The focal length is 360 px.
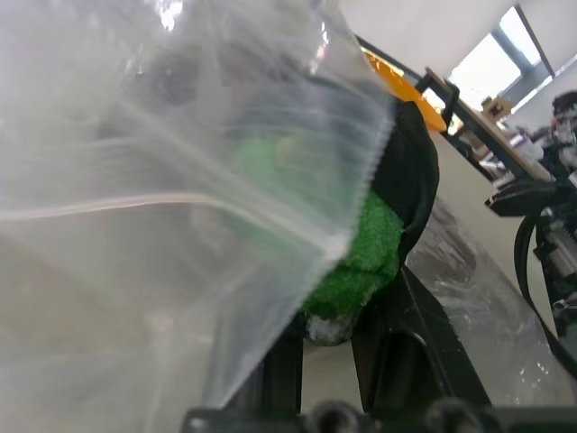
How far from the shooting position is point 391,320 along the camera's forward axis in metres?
0.062

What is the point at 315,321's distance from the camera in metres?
0.066

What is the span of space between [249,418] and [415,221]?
0.043 metres

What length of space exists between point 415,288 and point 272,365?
0.030 meters

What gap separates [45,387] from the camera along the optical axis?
0.424ft

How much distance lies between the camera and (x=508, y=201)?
21.2 cm

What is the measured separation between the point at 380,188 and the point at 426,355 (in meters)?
0.030

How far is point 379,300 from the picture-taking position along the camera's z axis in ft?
0.215

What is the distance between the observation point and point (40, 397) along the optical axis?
0.418ft

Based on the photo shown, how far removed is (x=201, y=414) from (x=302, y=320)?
2.3 cm

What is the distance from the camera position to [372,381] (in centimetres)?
6.8

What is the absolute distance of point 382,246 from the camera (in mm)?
61

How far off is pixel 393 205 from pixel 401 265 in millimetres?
11

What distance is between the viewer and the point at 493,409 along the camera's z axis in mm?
49

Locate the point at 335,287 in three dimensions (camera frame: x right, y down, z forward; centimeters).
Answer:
(0.8, 1.2, 6.2)

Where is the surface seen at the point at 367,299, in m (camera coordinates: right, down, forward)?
(0.014, 0.015, 0.064)

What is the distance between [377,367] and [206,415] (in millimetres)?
33

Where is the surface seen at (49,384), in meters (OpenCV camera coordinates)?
(-0.090, 0.062, 0.130)
